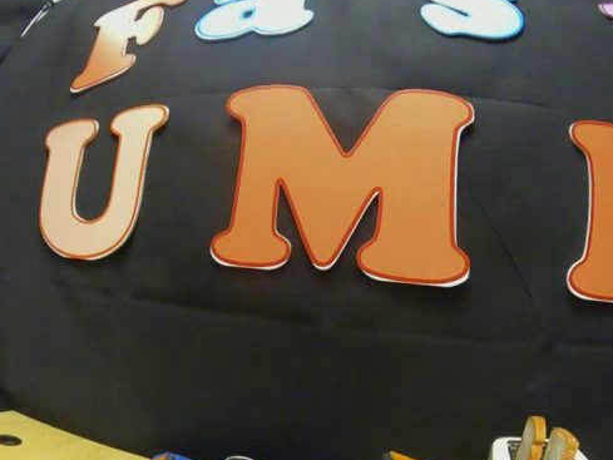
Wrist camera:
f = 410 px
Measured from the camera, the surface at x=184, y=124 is 66 centimetres away.
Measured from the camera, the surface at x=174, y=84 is 69 centimetres away.
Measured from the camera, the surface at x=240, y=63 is 68 centimetres away.
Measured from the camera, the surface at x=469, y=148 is 56 centimetres away.
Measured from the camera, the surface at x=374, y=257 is 54 centimetres away.
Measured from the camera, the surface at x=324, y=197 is 58 centimetres away.
